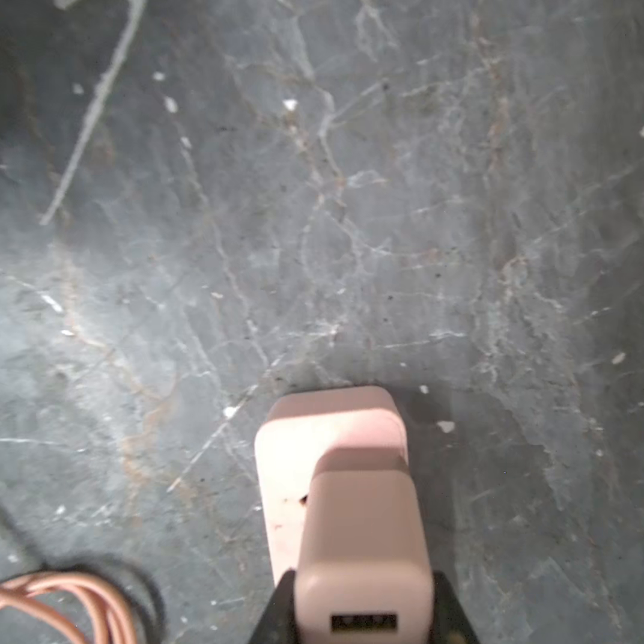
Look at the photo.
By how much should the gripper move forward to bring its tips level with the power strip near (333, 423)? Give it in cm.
3.1 centimetres
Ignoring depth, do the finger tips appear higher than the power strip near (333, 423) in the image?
No
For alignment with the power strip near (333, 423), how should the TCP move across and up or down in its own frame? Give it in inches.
Left: 0.4 inches; up: 0.9 inches
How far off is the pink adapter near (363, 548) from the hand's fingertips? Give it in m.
0.028 metres
